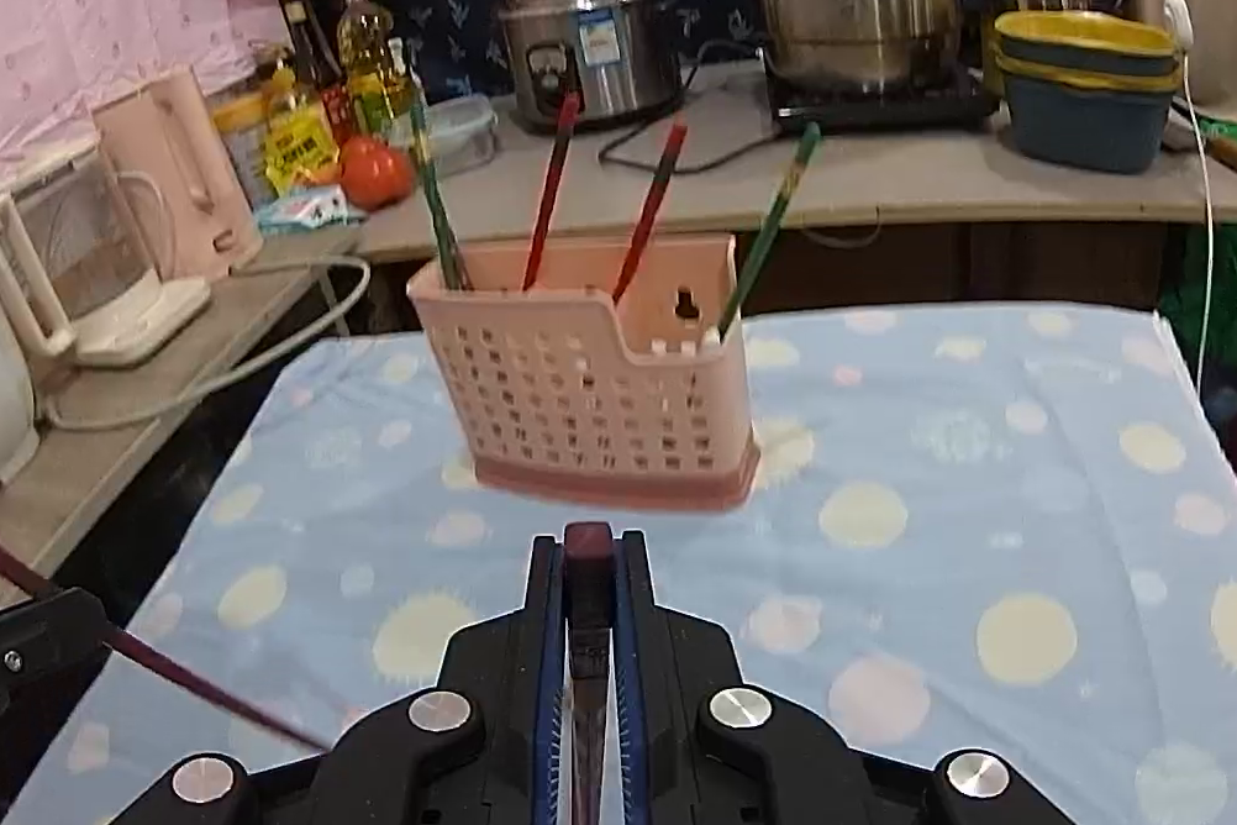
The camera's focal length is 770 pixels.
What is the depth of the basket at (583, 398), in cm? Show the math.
True size ≈ 16.3 cm
Opposite edges: (579, 238), (585, 503)
Size in the image = sqrt((585 - 579)^2 + (503 - 238)^2) = 265 px
Depth = focal length * true size / size in the image = 770 * 16.3 / 265 = 47.4 cm
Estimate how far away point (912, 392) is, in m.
0.491
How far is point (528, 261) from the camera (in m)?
0.462
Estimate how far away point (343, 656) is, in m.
0.405
